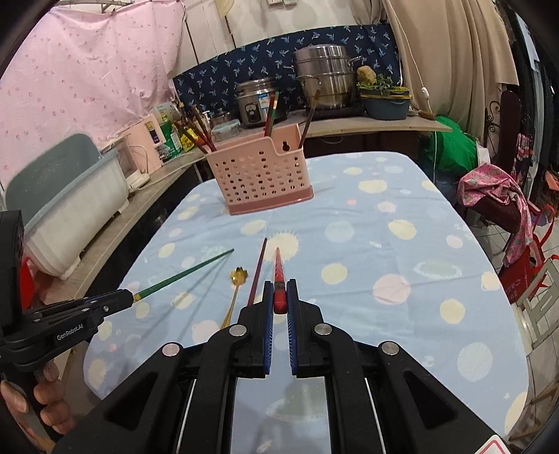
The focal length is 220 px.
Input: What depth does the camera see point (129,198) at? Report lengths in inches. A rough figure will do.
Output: approximately 24in
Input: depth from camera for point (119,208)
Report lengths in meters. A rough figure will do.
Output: approximately 0.52m
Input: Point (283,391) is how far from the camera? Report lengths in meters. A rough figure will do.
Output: approximately 0.18m
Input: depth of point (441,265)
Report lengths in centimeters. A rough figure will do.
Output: approximately 23cm
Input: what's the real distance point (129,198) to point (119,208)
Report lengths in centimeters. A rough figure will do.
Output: approximately 11cm
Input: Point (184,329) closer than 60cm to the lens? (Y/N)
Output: Y
